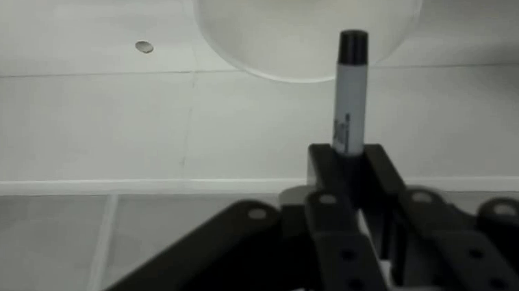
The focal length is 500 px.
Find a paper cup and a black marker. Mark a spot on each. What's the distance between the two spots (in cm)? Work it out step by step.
Paper cup: pixel (307, 1), depth ~ 25.0 cm
Black marker: pixel (350, 100), depth ~ 15.1 cm
Gap across the image ~ 5.2 cm
Depth gap = 25.0 - 15.1 = 9.9 cm
Distance = sqrt(gap across the image**2 + depth gap**2) = sqrt(5.2**2 + 9.9**2) = 11.2 cm
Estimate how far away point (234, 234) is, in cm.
11.0
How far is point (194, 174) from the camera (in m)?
0.37
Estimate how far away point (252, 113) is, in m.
0.40
